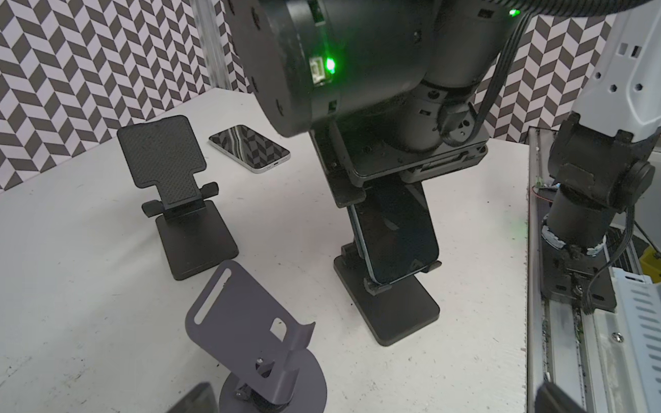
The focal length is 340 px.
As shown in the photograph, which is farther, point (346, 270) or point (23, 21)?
point (23, 21)

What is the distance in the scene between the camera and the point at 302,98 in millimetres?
124

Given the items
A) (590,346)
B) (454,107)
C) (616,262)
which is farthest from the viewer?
(616,262)

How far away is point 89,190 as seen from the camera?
1.694 ft

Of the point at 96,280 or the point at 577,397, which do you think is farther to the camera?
the point at 96,280

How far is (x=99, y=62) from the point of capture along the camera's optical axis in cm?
63.7

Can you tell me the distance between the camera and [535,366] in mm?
297

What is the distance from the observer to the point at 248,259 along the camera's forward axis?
0.407 metres

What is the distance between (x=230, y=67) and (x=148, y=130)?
54.7 centimetres

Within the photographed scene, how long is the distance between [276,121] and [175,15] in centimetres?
76.1

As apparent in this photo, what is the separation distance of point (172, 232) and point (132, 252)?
1.80 inches

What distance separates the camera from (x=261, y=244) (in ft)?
1.393

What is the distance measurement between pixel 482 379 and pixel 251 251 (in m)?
0.270

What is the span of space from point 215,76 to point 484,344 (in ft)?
2.705

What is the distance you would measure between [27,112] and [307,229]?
0.479 metres

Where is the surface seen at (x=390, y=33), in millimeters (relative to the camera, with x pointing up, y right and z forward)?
(61, 24, 126)

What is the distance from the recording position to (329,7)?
11.6 cm

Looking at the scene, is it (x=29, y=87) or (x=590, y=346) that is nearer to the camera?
(x=590, y=346)

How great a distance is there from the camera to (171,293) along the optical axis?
376mm

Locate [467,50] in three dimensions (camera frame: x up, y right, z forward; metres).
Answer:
(0.067, 0.063, 0.149)

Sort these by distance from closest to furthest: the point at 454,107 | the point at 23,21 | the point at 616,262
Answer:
the point at 454,107, the point at 616,262, the point at 23,21

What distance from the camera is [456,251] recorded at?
15.82 inches

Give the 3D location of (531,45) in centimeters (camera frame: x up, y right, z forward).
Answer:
(26.8, 35.7, 56.9)
